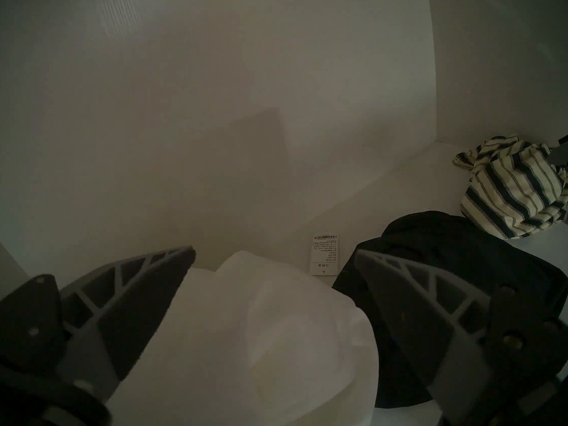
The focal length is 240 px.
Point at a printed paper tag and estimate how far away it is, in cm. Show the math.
Location: (326, 254)
Opposite edges: (310, 255), (338, 255)
Apparent span = 338 - 310 = 28 px
Physical span: about 5.2 cm
Distance = focal length * physical span / apparent span = 240 * 5.2 / 28 = 44.6 cm
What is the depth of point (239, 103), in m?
0.386
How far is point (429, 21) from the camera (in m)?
0.526
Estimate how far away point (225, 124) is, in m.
0.386
